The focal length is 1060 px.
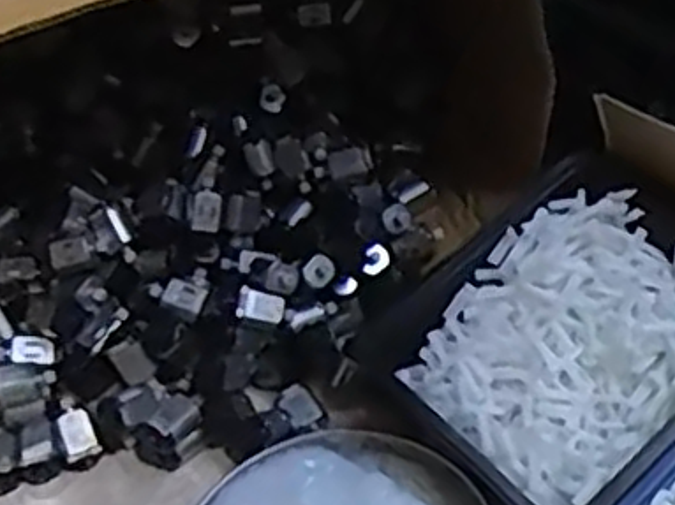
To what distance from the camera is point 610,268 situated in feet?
1.666

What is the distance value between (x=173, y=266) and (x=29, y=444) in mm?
108

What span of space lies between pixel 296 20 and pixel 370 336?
0.217 meters

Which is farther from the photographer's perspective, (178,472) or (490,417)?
(178,472)

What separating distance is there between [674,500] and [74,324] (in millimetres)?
297

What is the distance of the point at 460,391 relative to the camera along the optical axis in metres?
0.494

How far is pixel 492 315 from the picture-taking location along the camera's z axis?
0.510 meters

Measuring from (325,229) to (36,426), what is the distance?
6.78 inches

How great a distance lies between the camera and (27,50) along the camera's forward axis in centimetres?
62.0

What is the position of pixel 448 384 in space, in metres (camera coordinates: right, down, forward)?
(0.053, 0.061, 0.500)

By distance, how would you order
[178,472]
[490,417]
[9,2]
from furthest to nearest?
1. [178,472]
2. [490,417]
3. [9,2]

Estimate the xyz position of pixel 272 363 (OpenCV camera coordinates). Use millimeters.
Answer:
(-32, 56, 552)

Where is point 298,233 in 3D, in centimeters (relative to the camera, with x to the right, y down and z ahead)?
(-2.0, -1.1, 57.4)

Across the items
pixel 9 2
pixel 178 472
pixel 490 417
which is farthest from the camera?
pixel 178 472

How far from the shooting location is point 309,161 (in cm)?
56.8

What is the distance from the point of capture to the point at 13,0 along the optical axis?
425 millimetres

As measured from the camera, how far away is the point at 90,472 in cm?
53.7

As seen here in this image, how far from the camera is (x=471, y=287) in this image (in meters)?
0.517

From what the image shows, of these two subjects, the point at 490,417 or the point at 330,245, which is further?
the point at 330,245

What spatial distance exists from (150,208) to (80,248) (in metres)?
0.040

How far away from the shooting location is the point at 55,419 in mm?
537

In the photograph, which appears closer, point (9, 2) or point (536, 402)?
point (9, 2)

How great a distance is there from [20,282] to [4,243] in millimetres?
26
